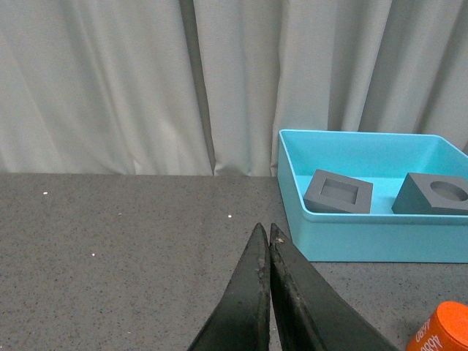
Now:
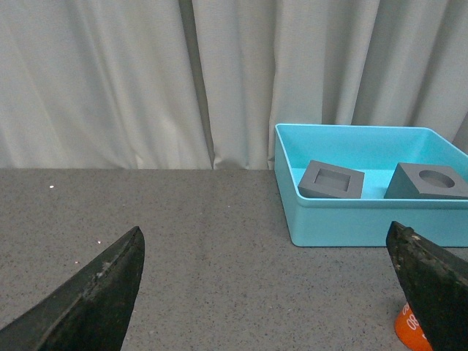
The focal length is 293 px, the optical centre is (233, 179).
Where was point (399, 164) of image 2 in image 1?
[409, 175]
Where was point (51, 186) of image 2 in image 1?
[45, 193]
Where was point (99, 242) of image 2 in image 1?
[93, 254]
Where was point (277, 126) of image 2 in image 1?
[281, 131]
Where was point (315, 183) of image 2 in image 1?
[321, 195]
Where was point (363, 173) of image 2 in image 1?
[371, 184]
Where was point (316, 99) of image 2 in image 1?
[322, 105]
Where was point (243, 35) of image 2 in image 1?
[246, 37]
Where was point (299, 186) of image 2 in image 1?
[304, 199]
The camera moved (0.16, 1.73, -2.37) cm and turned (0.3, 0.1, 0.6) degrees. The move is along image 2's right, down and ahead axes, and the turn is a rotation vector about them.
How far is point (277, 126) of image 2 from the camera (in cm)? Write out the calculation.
Match in image 1: (281, 131)
Lens distortion: small
Corrected for the turn = (281, 131) rotated by (-0.3, -0.1, -0.6) degrees = (280, 132)
Shift in y = 132 - 126 = 6 px, too small to triangulate
Depth ≈ 57.3 cm
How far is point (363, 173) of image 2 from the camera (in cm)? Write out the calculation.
Match in image 1: (371, 184)
Lens distortion: small
Corrected for the turn = (371, 184) rotated by (-0.3, -0.1, -0.6) degrees = (370, 184)
Shift in y = 184 - 173 = 11 px
Pixels from centre = 184 - 179 = 5 px
Depth = (focal length · move down - pixels from centre · move ahead) / shift = (293 · 1.73 - 5 · (-2.37)) / 11 = (506.89 - (-11.85)) / 11 = 518.74 / 11 = 47.2 cm
